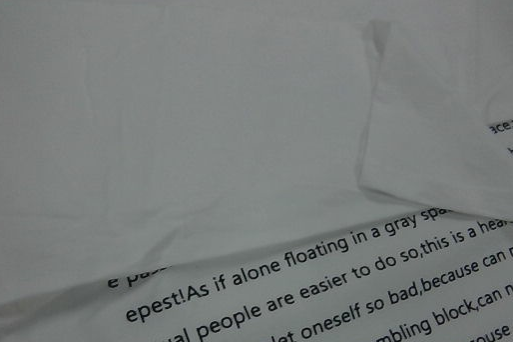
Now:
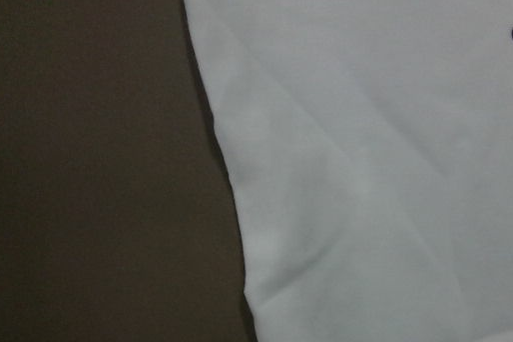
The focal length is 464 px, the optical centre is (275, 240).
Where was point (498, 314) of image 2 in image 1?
out of view
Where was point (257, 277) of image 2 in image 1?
out of view
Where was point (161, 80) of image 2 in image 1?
out of view
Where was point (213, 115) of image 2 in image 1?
out of view
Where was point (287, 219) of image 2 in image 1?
out of view
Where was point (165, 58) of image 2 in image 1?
out of view
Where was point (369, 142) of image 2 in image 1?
out of view
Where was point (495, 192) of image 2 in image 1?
out of view
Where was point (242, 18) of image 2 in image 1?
out of view
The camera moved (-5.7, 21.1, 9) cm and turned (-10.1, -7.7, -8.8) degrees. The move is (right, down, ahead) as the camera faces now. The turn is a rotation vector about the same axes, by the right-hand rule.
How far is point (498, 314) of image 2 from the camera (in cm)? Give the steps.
Same point in image 1: out of view, so can't triangulate
Depth by eye ≈ 15.1 cm
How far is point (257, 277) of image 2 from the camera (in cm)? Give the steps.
Same point in image 1: out of view, so can't triangulate
Depth by eye ≈ 14.8 cm
